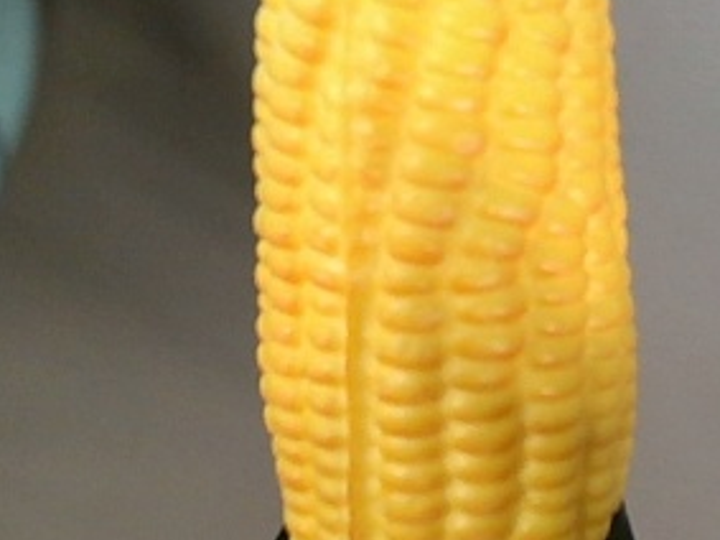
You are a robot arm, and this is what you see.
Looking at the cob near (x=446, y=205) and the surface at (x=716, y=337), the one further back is the surface at (x=716, y=337).
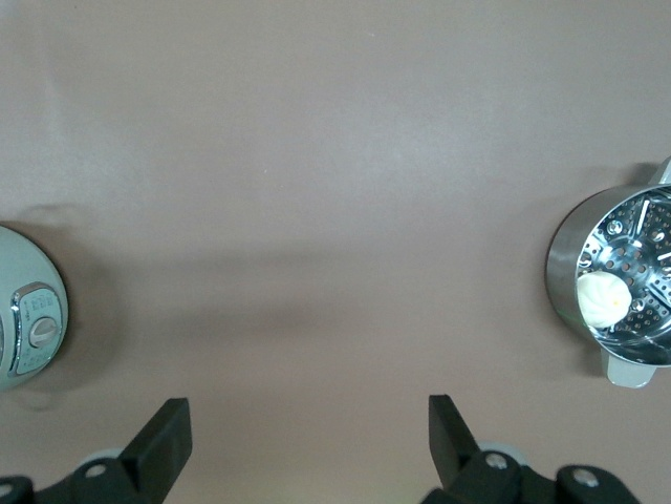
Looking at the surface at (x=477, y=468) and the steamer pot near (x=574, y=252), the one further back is the steamer pot near (x=574, y=252).
